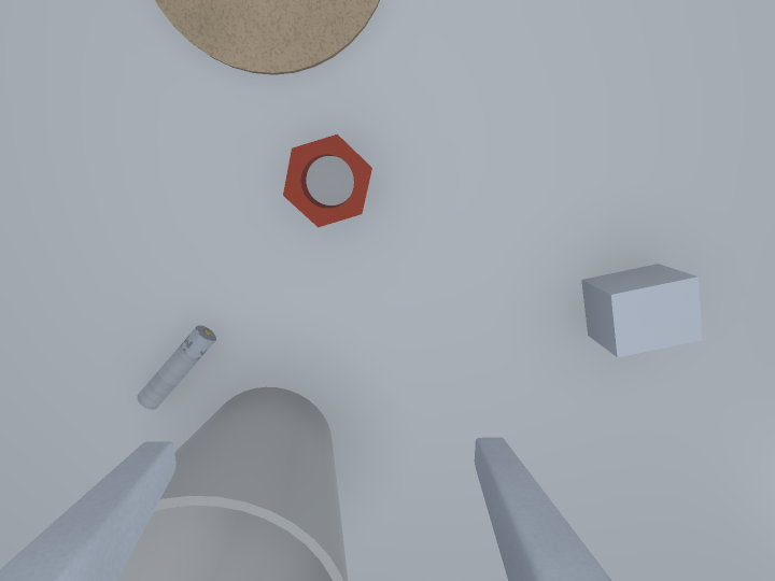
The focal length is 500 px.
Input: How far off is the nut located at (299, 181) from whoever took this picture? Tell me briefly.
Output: Roughly 19.6 cm.
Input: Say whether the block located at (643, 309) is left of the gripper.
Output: no
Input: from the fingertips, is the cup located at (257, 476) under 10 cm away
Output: yes
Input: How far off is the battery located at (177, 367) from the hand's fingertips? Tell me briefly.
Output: The fingertips are 13.3 cm from the battery located at (177, 367).
